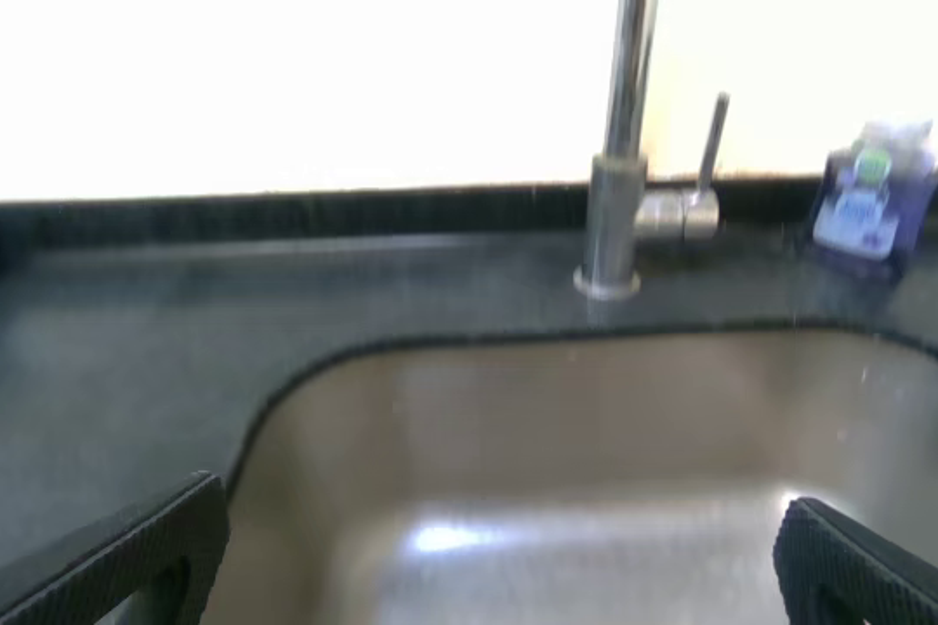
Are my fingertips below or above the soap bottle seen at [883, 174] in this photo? below
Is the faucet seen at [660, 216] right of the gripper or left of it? right
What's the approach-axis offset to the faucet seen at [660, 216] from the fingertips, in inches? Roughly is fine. 12 in
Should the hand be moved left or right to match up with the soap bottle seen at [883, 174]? right
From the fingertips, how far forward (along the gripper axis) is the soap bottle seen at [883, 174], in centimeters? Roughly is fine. 33 cm
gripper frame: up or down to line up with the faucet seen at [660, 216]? down
